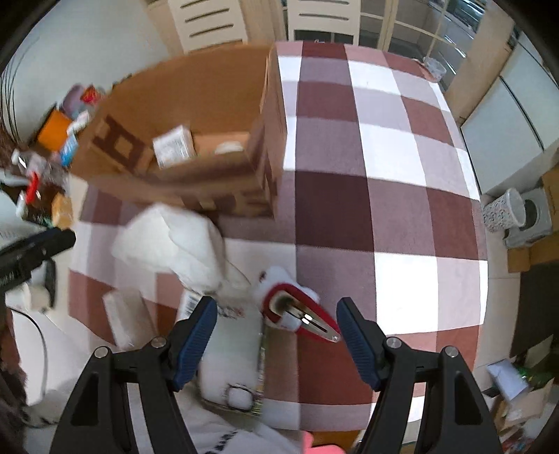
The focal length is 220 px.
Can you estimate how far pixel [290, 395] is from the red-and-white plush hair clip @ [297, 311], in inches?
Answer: About 4.8 inches
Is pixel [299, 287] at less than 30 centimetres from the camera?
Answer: Yes
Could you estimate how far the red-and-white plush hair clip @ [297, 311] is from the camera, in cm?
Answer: About 19.3 centimetres
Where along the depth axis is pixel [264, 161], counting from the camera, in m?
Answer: About 0.162 metres
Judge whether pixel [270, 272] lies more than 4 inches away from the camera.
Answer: Yes
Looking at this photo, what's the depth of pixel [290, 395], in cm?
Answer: About 20.9 centimetres
